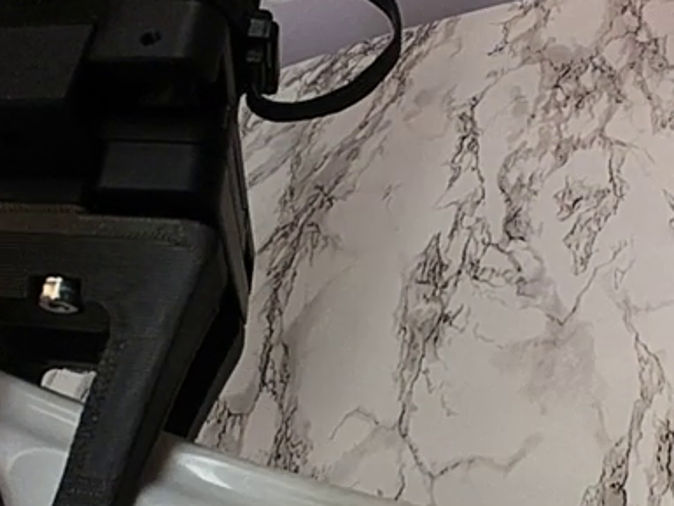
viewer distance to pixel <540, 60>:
43.5 cm
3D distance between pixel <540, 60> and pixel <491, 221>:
17.2 cm
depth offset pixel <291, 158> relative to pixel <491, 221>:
17.3 cm
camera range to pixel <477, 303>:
31.7 cm
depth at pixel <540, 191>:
34.5 cm
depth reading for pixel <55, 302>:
8.6 cm
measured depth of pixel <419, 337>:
32.3 cm
